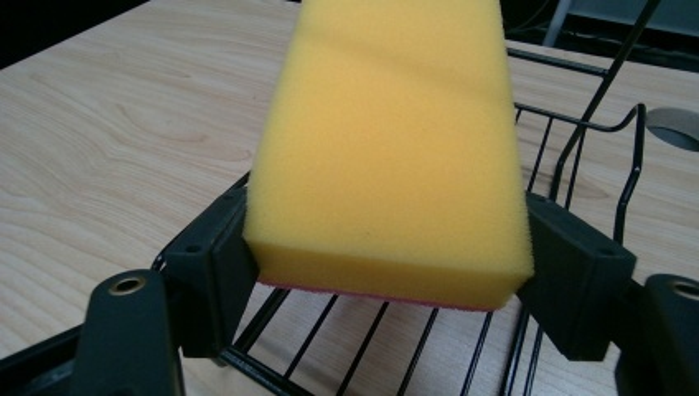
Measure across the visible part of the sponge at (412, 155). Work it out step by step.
Actual span ≈ 6.3 cm
Opposite edges: (256, 155), (516, 155)
Apparent span = 516 - 256 = 260 px
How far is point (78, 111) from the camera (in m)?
0.287
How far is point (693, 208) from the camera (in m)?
0.199
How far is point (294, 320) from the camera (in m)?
0.165
